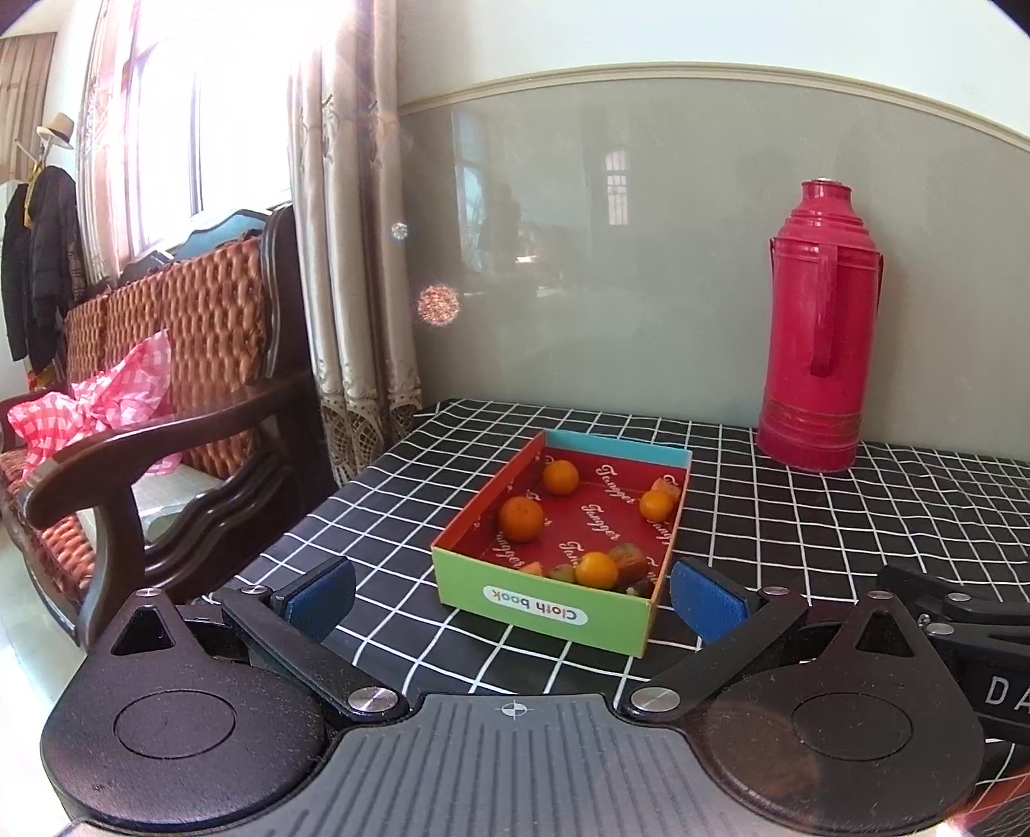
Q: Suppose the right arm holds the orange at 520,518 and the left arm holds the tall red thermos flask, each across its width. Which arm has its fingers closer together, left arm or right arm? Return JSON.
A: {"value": "right arm"}
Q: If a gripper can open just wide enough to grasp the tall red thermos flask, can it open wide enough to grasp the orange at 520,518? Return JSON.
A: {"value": "yes"}
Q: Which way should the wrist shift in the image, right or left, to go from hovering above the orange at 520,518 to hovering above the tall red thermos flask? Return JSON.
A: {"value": "right"}
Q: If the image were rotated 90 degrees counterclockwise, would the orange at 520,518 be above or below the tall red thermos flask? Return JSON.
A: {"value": "below"}
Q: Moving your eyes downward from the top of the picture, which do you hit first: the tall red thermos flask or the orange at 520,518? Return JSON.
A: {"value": "the tall red thermos flask"}
